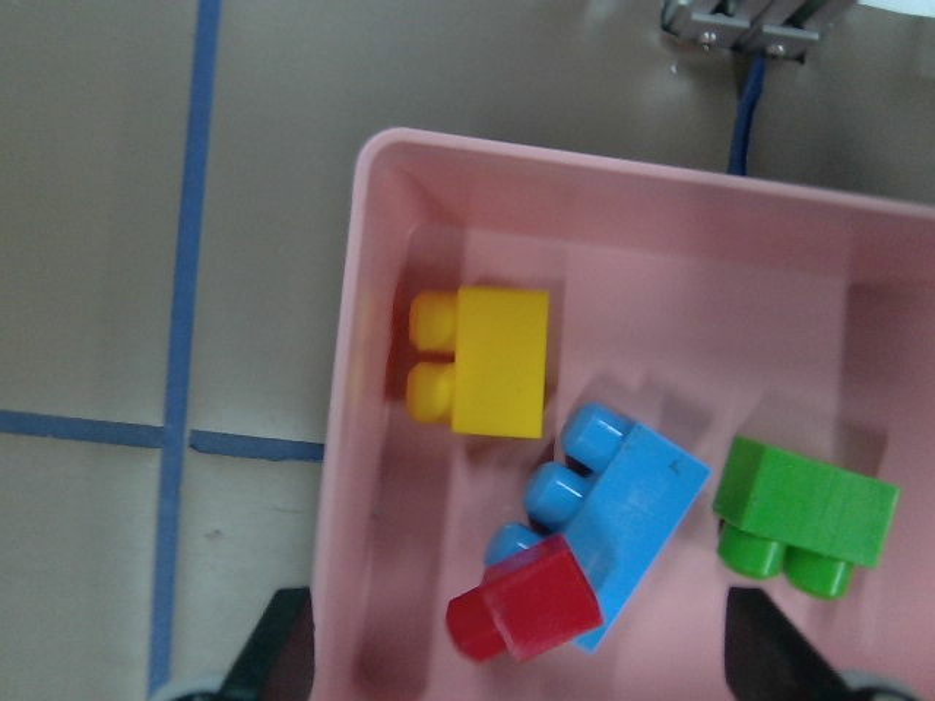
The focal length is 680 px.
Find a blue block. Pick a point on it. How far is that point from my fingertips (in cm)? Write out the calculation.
Where the fingertips would meet: at (523, 596), depth ≈ 16.0 cm
Blue block: at (618, 511), depth ≈ 28.5 cm
Ahead = object depth - fingertip depth = 28.5 - 16.0 = 12.5 cm
Right of the fingertips ≈ 5.0 cm
Down from the fingertips ≈ 0.9 cm
Distance = sqrt(ahead^2 + right^2 + down^2) = sqrt(12.5^2 + 5.0^2 + 0.9^2) = 13.5 cm
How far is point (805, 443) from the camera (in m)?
0.319
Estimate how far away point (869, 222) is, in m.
0.230
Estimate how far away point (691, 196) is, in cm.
22.7
